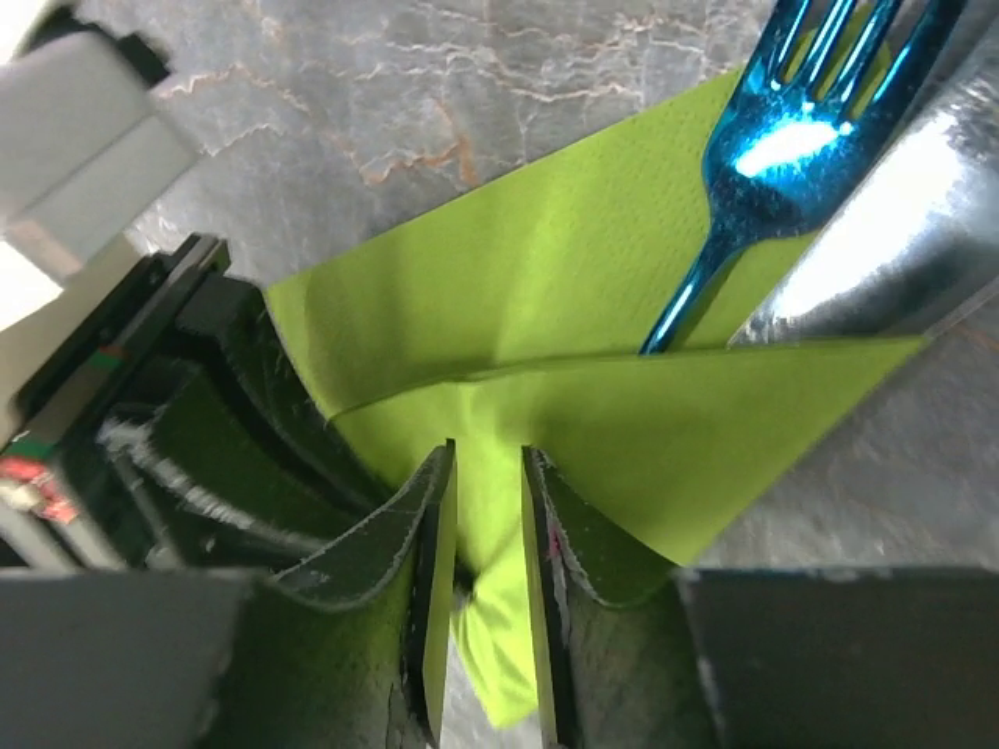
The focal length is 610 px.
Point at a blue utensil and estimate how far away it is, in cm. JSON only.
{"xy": [789, 152], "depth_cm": 9.5}
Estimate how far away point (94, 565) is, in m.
0.137
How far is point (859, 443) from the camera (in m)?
0.106
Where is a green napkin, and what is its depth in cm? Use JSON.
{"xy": [484, 326], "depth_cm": 15.7}
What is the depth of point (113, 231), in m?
0.088
